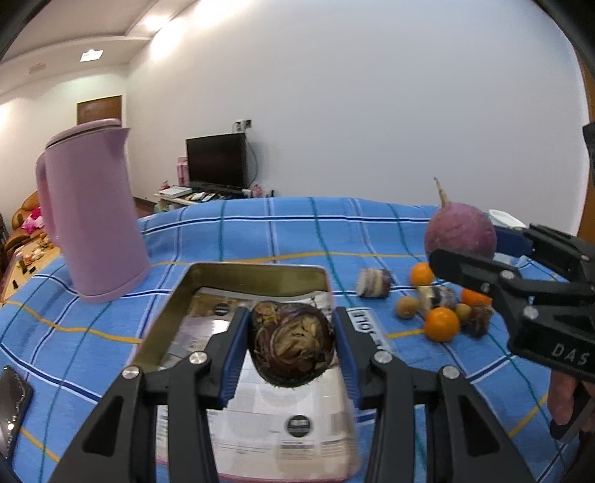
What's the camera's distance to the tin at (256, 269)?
Depth: 24.0cm.
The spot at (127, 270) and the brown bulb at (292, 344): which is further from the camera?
The spot at (127, 270).
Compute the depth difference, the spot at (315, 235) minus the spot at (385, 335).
My estimate is 15.8cm.
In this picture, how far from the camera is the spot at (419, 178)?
The spot at (419, 178) sits about 119.0cm away.
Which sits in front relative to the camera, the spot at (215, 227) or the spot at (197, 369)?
Should be the spot at (197, 369).
